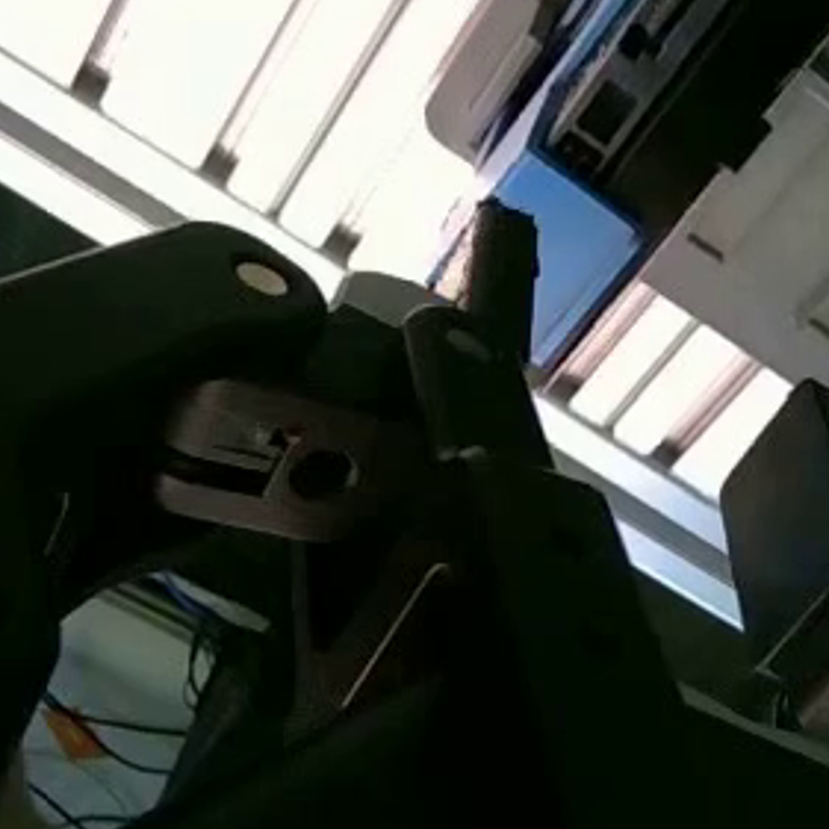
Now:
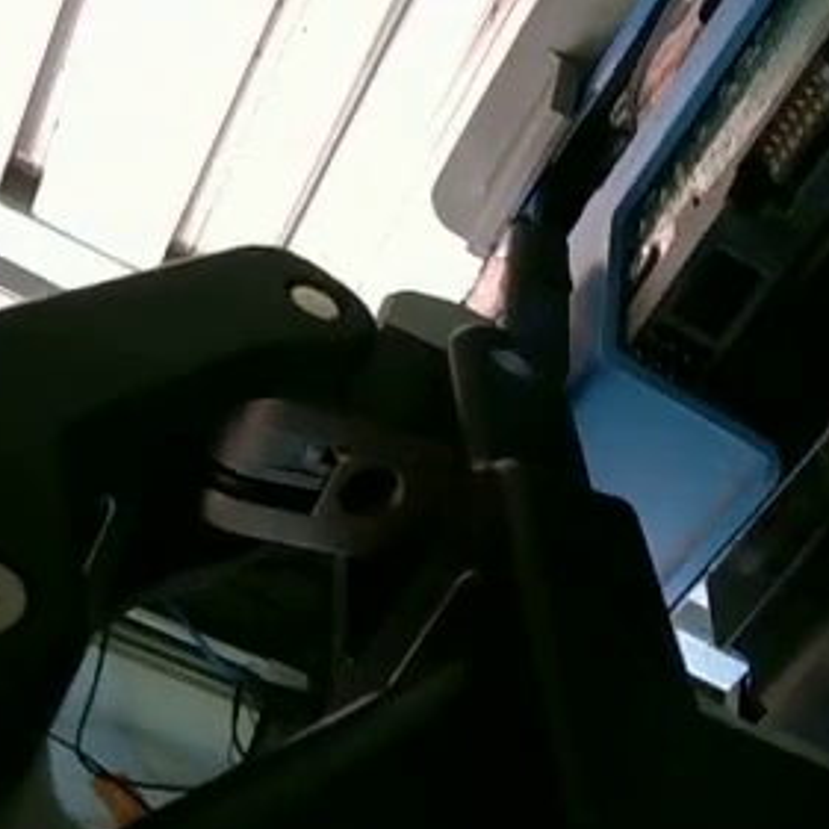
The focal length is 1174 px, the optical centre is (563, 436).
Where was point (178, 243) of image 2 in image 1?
[219, 147]
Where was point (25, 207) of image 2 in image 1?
[93, 103]
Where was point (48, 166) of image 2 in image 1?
[115, 70]
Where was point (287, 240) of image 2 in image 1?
[314, 152]
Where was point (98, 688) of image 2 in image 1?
hidden
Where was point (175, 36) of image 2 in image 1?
out of view
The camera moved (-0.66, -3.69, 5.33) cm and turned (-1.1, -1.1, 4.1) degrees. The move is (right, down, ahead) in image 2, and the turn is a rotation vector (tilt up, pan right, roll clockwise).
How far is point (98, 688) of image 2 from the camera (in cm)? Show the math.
Same point in image 1: hidden, so can't triangulate
Depth by eye ≈ 131.1 cm
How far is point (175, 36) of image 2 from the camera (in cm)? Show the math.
Same point in image 1: out of view, so can't triangulate
Depth by eye ≈ 25.0 cm
